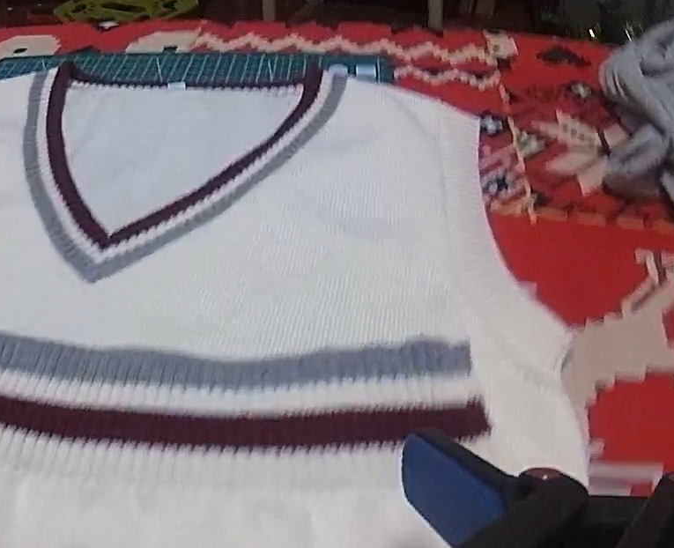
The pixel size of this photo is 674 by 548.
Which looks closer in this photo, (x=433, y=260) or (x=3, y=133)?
(x=433, y=260)

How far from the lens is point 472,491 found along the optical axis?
0.106 metres

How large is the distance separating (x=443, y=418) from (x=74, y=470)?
0.441ft

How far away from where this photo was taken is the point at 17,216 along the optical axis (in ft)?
1.020

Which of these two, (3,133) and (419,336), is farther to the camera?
(3,133)

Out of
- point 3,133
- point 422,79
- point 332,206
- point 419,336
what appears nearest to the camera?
point 419,336

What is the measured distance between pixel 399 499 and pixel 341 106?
0.244 metres

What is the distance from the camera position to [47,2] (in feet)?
5.484

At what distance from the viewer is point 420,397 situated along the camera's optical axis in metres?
0.237

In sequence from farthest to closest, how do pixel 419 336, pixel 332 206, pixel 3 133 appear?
pixel 3 133, pixel 332 206, pixel 419 336

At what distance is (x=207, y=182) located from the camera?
335mm

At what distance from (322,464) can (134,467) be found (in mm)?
66

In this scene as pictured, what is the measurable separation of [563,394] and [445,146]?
6.55 inches

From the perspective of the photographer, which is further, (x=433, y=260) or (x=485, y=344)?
(x=433, y=260)

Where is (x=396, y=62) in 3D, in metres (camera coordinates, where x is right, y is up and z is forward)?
(0.046, 0.147, 0.445)

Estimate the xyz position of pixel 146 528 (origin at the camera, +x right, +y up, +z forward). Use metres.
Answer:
(-0.061, -0.086, 0.202)

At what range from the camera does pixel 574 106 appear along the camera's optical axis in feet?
1.355

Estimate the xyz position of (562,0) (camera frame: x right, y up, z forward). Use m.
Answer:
(0.587, 0.658, 1.457)

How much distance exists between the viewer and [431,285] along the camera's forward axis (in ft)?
0.937

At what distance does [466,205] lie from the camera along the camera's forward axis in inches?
13.04

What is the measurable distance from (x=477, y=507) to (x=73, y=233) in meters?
0.258

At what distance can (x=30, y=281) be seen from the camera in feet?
0.916

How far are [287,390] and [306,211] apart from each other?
0.107 meters
